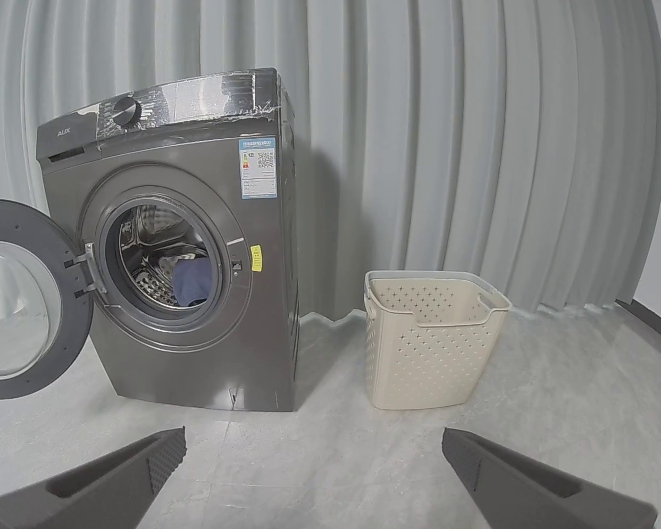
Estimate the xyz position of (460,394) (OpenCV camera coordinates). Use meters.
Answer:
(0.397, 0.381, 0.740)

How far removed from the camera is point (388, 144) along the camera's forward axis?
3.355 ft

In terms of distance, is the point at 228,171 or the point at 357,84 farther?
the point at 357,84

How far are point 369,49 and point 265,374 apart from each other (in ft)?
3.79

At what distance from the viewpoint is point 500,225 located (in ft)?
3.79

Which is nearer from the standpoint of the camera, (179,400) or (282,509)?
(282,509)

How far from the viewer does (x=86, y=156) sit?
17.52 inches

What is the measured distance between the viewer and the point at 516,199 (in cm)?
110.0

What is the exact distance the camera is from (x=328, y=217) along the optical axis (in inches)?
42.14

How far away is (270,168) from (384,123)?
69.4cm

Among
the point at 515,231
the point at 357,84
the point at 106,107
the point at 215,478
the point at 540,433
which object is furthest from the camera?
the point at 515,231

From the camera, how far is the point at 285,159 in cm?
55.4

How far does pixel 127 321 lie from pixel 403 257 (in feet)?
3.39

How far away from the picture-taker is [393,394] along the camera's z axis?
28.60 inches

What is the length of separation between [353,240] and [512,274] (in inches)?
32.18

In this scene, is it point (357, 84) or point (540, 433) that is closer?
point (540, 433)

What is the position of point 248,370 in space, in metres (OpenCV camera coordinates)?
(-0.209, 0.270, 0.654)

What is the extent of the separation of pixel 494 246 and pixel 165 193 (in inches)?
50.61

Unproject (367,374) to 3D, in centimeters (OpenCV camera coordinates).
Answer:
(11.8, 33.6, 81.0)

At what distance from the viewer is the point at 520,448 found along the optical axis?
592 mm

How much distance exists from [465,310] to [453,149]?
619 millimetres

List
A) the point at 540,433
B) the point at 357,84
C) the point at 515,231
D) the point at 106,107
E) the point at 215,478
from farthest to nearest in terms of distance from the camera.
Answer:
the point at 515,231 → the point at 357,84 → the point at 540,433 → the point at 215,478 → the point at 106,107

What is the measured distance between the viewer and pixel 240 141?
18.58 inches
